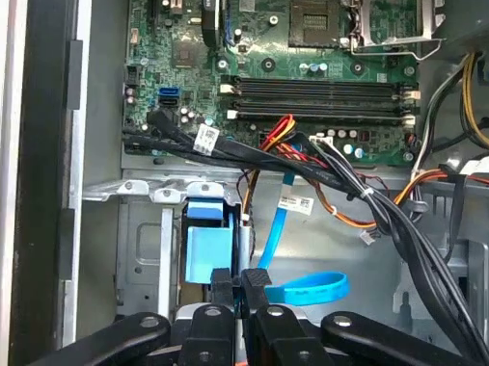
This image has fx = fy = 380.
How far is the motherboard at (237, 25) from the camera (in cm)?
30.8
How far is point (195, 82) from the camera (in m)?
0.325
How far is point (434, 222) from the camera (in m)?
0.275
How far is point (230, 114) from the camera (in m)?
0.298
